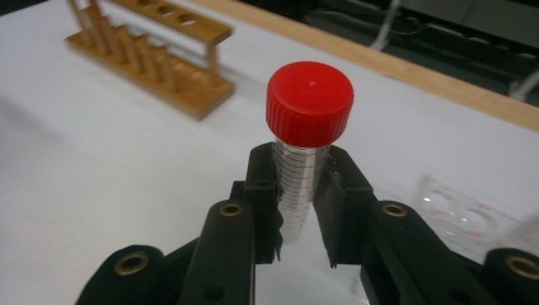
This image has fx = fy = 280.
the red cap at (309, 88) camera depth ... 5 centimeters.
